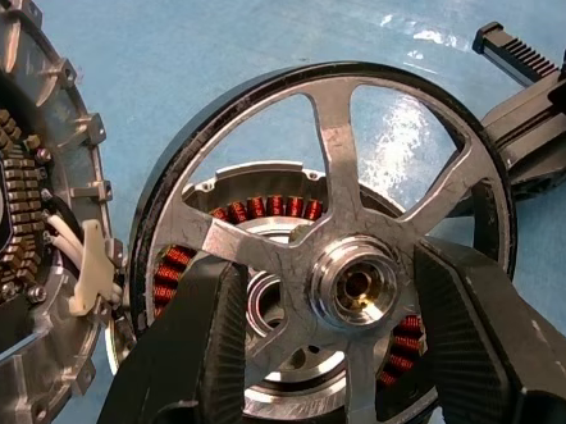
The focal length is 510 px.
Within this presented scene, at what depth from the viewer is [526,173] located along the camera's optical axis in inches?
6.11

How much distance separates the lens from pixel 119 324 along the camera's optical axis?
4.78 inches

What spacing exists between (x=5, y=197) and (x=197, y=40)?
162mm

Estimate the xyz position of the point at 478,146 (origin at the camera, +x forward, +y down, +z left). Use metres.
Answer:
(0.102, -0.013, -0.040)

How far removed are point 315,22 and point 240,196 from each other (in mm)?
157

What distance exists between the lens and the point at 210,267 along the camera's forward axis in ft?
0.276

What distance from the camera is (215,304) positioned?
0.077 m

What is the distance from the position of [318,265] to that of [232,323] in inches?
0.82

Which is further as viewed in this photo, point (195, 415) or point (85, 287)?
point (85, 287)

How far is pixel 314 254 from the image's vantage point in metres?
0.093

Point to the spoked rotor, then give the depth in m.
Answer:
(348, 281), 0.097 m

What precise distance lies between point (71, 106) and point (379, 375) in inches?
3.74

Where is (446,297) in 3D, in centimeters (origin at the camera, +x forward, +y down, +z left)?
(8.1, 1.4, -2.6)

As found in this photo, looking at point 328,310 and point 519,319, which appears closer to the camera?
point 519,319

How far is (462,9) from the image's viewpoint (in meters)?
0.270

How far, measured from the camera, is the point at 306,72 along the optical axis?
9.0cm

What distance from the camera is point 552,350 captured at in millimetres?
66

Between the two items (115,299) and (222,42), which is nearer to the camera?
(115,299)
